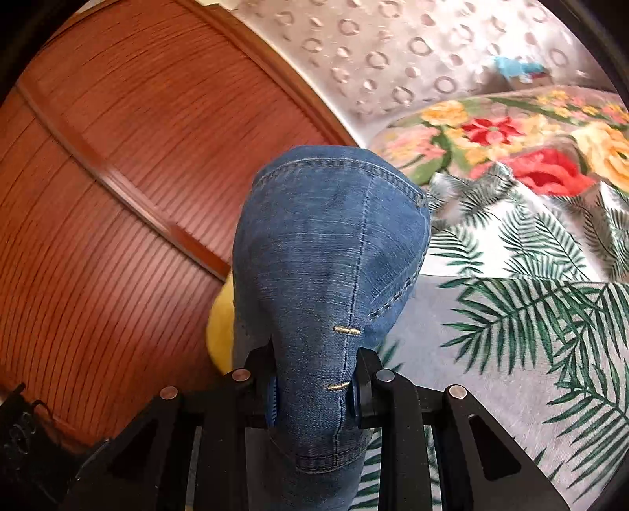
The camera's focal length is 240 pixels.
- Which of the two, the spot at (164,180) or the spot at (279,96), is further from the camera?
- The spot at (279,96).
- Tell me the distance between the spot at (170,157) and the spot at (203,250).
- About 0.202 m.
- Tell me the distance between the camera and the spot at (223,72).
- About 0.438 m.
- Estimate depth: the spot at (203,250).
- About 0.437 m.
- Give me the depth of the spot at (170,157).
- About 0.382 m.
